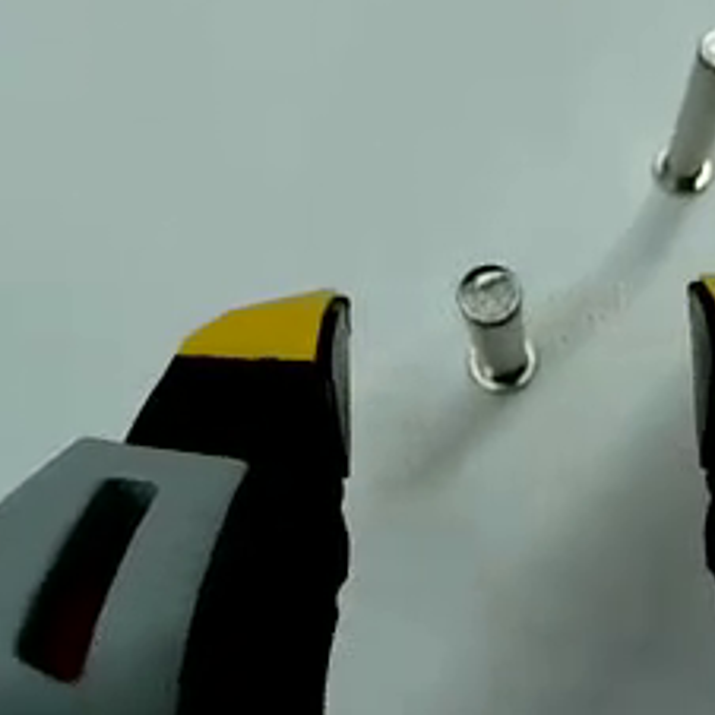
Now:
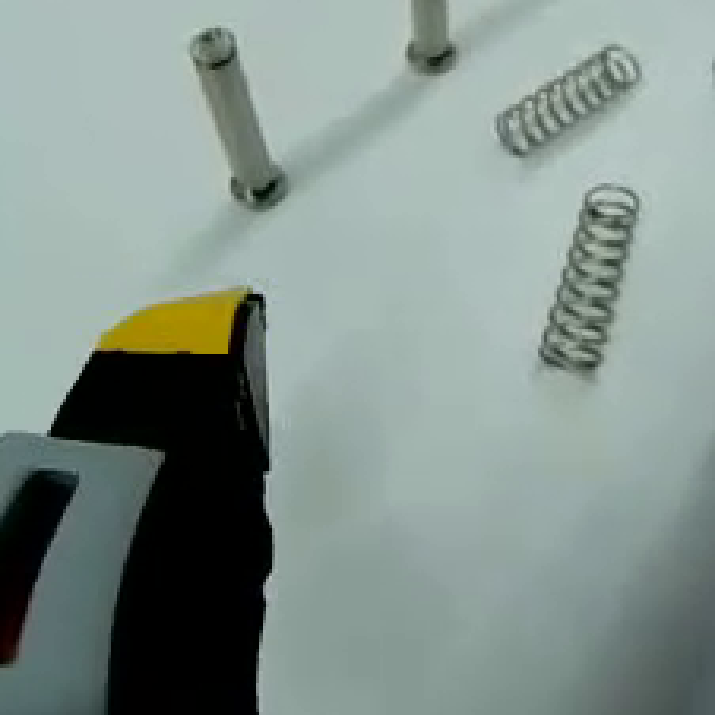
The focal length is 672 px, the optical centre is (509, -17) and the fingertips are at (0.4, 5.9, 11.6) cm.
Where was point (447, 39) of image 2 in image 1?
[705, 158]
